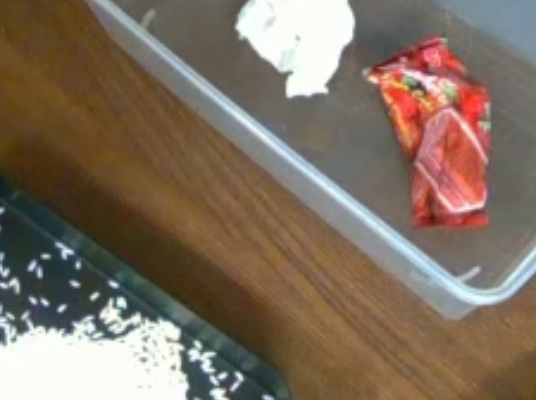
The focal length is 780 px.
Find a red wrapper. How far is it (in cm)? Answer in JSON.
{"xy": [434, 96], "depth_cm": 44.2}
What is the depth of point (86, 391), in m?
0.42
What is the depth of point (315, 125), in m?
0.48
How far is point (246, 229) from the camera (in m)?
0.46
